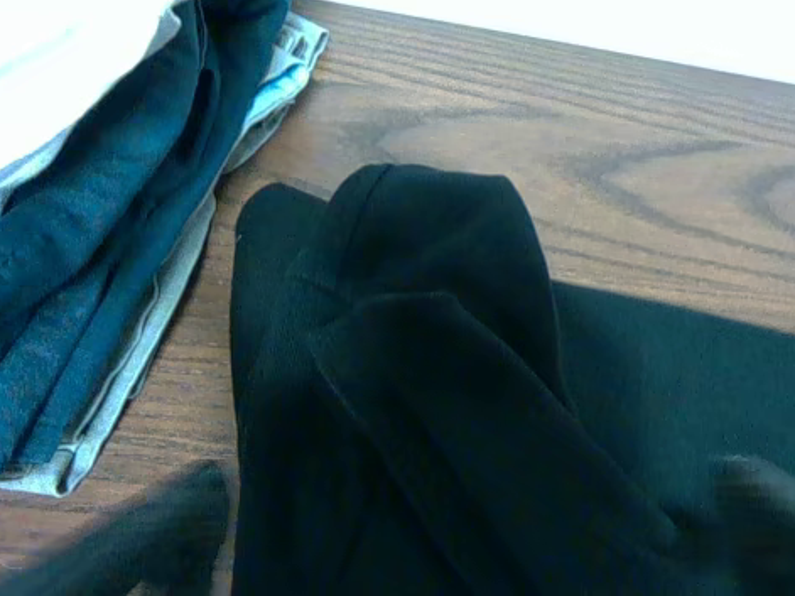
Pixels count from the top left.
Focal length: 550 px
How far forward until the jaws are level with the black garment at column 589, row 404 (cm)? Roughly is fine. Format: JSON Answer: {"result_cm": 10}
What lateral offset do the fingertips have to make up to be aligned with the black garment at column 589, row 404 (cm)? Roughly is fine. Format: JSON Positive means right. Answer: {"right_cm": 5}
